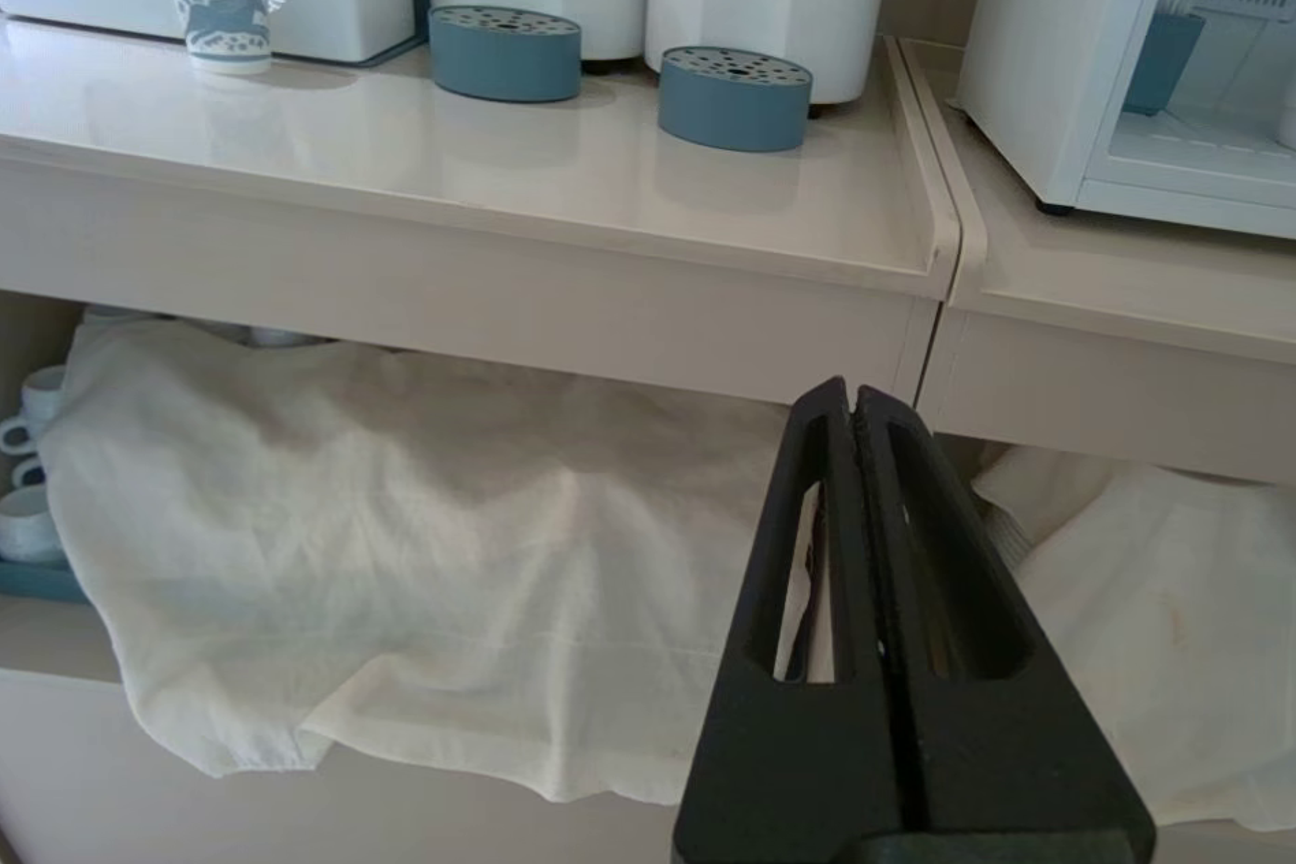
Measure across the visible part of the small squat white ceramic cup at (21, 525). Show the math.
Real size ~ 7.0 cm
Edges: (12, 491), (32, 562)
Size in the image = sqrt((32 - 12)**2 + (562 - 491)**2) = 74 px
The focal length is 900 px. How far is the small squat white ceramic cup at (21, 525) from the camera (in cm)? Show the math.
Depth = focal length * real size / size in the image = 900 * 7.0 / 74 = 85.1 cm
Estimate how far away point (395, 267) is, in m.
0.541
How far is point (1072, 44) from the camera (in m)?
0.610
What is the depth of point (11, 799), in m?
0.894
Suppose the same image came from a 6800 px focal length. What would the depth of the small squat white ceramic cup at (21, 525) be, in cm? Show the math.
Depth = focal length * real size / size in the image = 6800 * 7.0 / 74 = 643.2 cm
